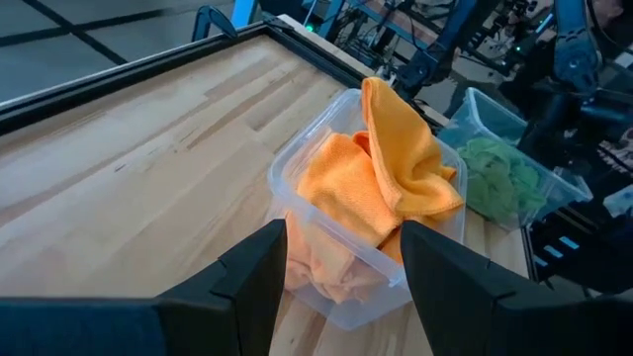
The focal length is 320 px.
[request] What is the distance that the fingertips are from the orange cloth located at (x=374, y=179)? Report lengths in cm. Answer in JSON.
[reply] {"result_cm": 19.5}
